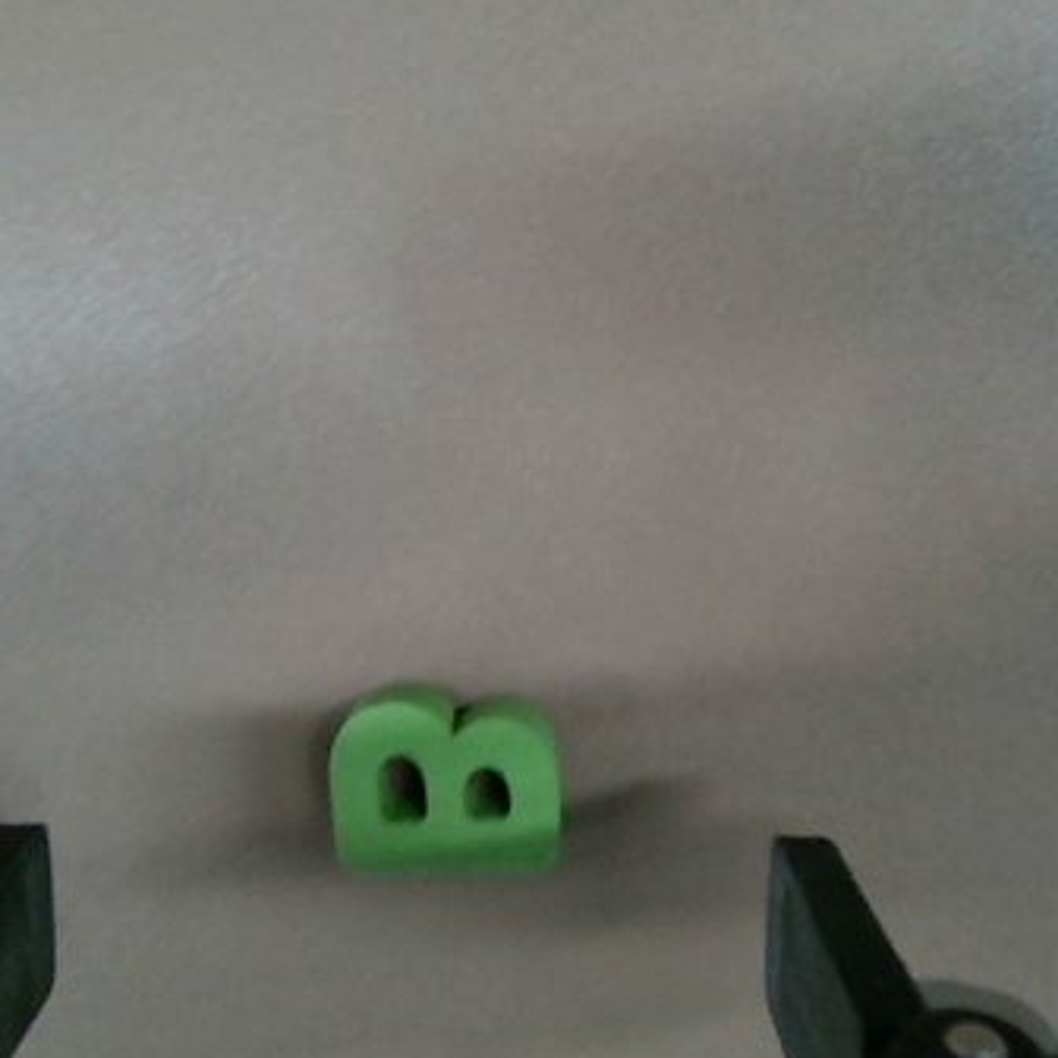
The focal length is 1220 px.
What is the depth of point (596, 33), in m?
0.159
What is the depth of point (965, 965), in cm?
17.1
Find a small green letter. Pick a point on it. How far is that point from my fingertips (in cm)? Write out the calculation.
Where the fingertips would meet: pixel (411, 893), depth ~ 16.4 cm
Small green letter: pixel (439, 782), depth ~ 16.7 cm
Ahead = object depth - fingertip depth = 16.7 - 16.4 = 0.3 cm
Right of the fingertips ~ 0.4 cm
Down from the fingertips ~ -1.4 cm
Distance = sqrt(ahead**2 + right**2 + down**2) = sqrt(0.3**2 + 0.4**2 + (-1.4)**2) = 1.5 cm
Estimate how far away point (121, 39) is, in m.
0.165
